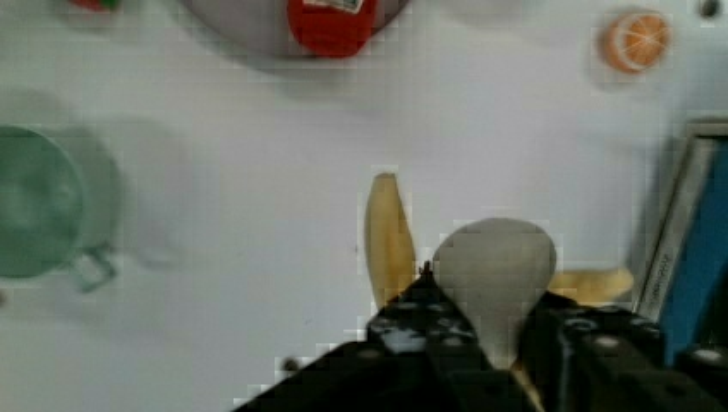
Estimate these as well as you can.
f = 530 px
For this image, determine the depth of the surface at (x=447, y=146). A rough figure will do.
0.48 m.

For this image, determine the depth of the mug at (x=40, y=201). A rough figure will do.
0.46 m.

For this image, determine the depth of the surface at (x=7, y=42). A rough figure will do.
0.49 m.

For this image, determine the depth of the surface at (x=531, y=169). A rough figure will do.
0.48 m.

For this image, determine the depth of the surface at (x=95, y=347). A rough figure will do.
0.49 m.

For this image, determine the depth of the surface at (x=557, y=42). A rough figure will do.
0.48 m.

